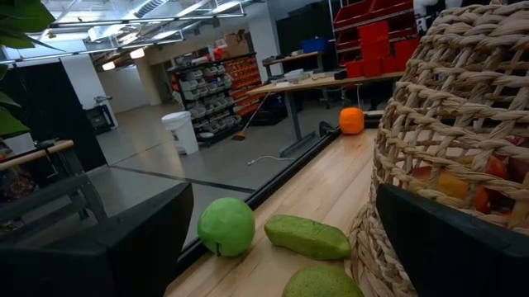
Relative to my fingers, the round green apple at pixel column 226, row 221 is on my left.
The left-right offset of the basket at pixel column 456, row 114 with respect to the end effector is 11.1 cm right.
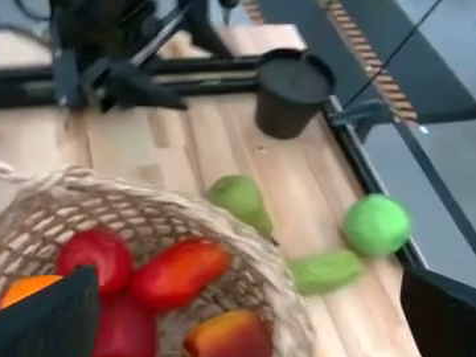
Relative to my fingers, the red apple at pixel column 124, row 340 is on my left.
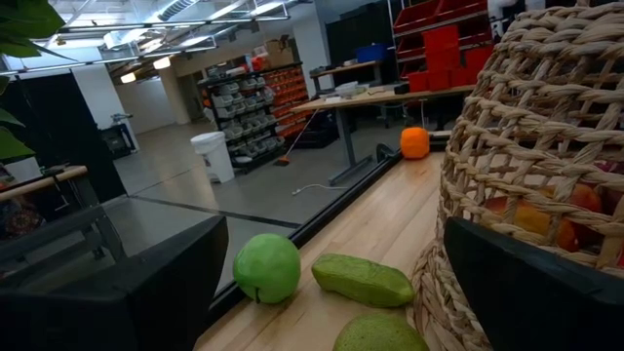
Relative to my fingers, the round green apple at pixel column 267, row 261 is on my left.
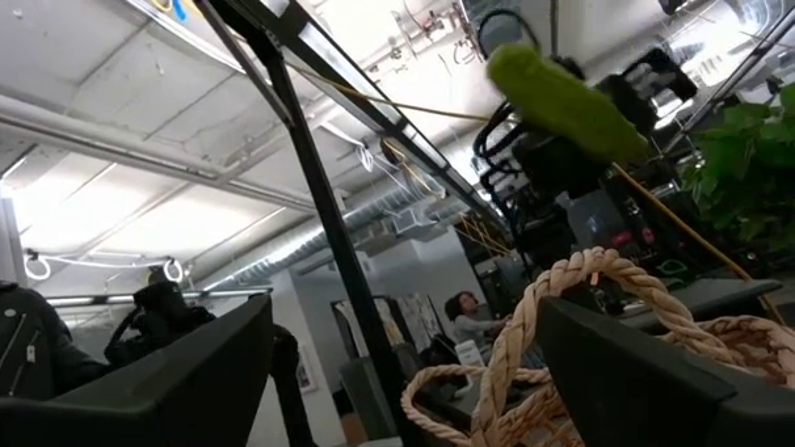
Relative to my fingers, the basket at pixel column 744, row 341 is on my right.
